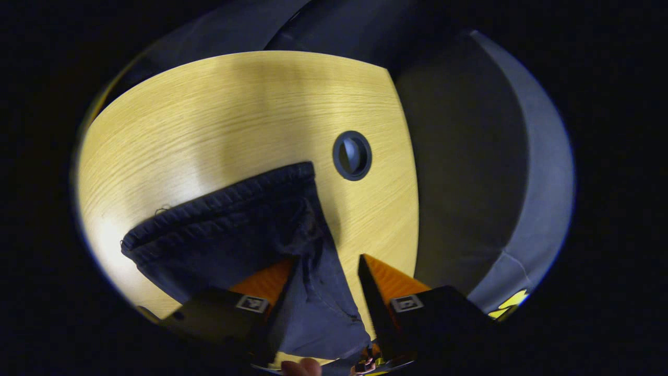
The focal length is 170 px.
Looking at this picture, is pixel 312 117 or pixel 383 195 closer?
pixel 312 117

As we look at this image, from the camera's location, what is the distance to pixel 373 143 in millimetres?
274

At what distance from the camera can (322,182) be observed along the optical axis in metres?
0.22

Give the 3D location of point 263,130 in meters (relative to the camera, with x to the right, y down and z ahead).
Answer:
(-0.077, -0.077, 0.163)

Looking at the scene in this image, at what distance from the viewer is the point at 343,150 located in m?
0.24

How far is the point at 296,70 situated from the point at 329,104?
7.8cm

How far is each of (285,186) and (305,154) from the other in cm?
5.2

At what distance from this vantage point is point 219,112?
128 millimetres

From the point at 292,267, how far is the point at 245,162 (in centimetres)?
12.5

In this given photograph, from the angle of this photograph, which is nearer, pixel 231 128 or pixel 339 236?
pixel 231 128

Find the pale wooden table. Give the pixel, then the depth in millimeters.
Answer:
(209,115), 121 millimeters

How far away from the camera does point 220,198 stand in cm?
13.8

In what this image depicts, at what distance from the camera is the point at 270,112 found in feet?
0.54

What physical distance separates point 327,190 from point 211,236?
15.7cm

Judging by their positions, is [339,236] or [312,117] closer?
[312,117]

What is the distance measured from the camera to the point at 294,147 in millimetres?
190

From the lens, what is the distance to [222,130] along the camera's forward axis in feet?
0.44

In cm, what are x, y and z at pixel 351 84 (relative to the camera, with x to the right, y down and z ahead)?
(3.2, -20.9, 23.1)
